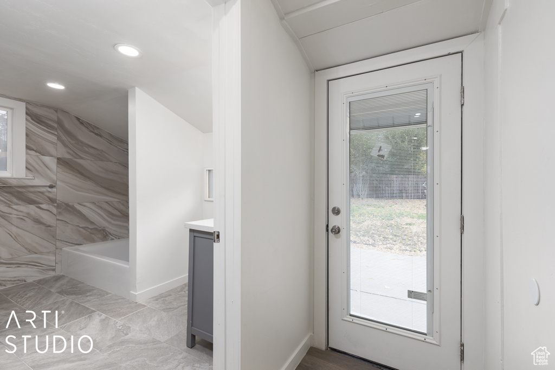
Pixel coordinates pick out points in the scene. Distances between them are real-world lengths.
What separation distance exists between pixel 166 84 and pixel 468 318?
2760mm

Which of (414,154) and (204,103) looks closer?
(414,154)

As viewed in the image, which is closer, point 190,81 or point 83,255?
point 190,81

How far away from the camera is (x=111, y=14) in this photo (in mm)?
1471

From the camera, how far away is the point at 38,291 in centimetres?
269

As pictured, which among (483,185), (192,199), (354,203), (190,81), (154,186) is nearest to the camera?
(483,185)

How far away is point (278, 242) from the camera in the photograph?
1434 millimetres

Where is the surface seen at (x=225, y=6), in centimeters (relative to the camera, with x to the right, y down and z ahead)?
(-23, -78, 115)

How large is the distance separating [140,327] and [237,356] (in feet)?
4.28

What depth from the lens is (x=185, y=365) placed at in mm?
1612

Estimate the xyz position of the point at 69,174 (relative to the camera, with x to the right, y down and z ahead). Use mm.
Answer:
(-2607, -125, 3283)

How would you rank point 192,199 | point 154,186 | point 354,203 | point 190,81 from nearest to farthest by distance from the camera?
point 354,203, point 190,81, point 154,186, point 192,199

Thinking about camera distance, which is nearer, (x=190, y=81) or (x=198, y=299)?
(x=198, y=299)

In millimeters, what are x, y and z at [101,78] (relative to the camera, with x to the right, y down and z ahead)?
(-1538, -928, 2287)

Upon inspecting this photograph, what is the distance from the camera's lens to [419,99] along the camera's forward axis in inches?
61.1

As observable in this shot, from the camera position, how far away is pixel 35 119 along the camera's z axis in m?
2.98

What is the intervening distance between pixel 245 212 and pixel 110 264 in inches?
90.9

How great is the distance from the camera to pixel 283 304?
57.8 inches

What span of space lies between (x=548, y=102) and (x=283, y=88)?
1097 mm

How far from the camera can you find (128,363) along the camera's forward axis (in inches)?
63.5

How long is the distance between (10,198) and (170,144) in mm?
1820

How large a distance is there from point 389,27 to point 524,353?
1.50 metres

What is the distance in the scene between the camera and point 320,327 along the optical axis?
1799 mm
